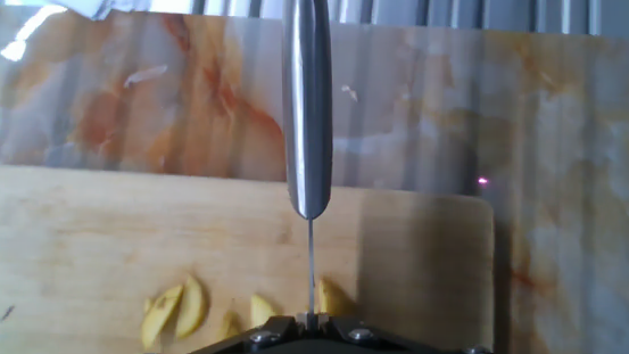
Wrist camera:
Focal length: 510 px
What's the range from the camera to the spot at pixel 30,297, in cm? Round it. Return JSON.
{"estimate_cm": 32}

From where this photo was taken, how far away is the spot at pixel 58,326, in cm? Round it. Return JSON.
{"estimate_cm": 31}

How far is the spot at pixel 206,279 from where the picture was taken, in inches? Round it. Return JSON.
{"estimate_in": 13}

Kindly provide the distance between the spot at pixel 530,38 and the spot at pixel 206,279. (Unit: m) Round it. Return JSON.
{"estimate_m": 0.28}

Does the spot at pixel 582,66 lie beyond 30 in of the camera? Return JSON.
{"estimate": false}

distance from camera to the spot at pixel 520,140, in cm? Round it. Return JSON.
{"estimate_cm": 35}

